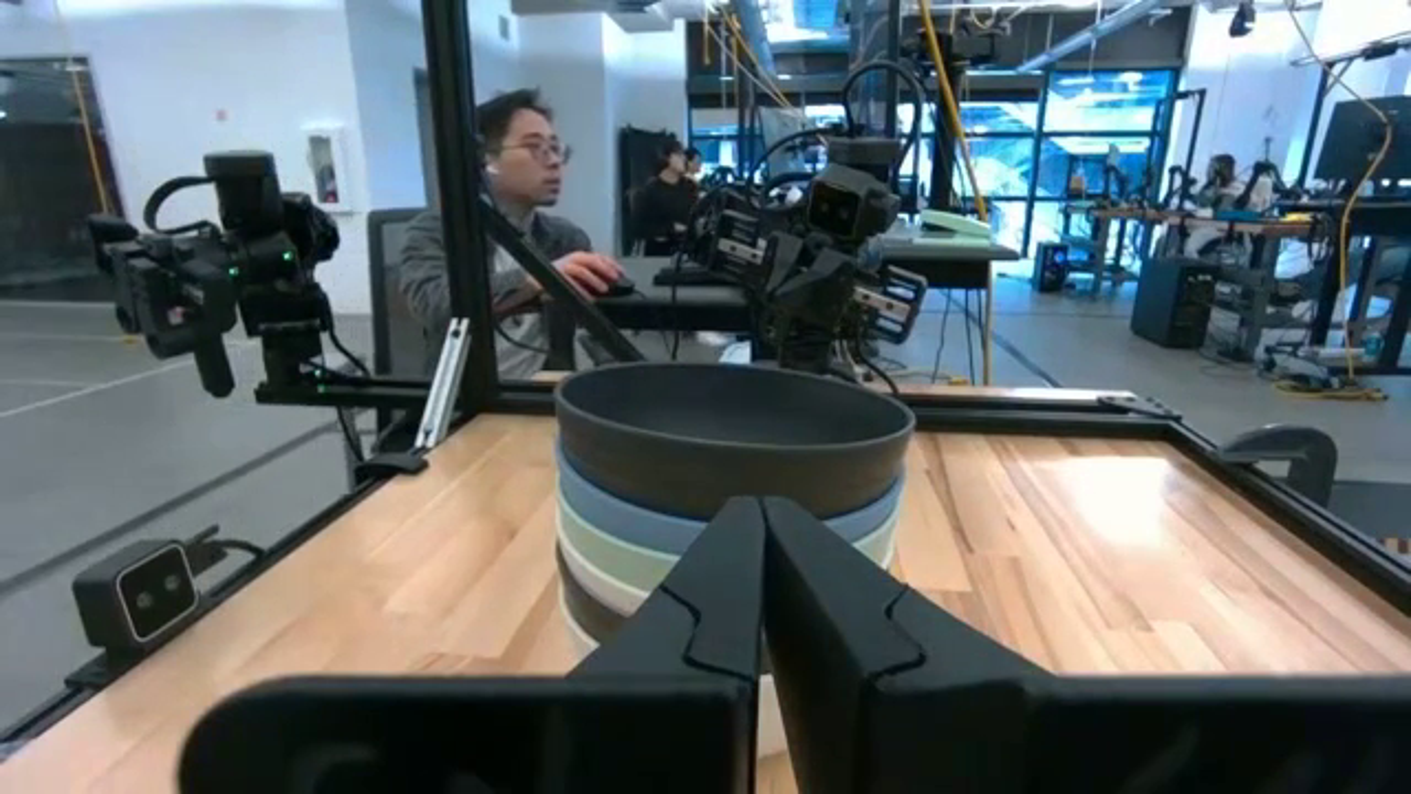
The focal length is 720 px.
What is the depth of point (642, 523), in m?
0.263
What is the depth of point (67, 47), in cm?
447.0
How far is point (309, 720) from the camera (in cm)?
3.5
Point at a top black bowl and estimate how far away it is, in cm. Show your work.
Position in the image: (801, 453)
Endpoints: (561, 441), (907, 441)
Apparent span = 907 - 561 = 346 px
Physical span: about 13.5 cm
Distance from the camera = focal length * physical span / apparent span = 720 * 13.5 / 346 = 28.1 cm
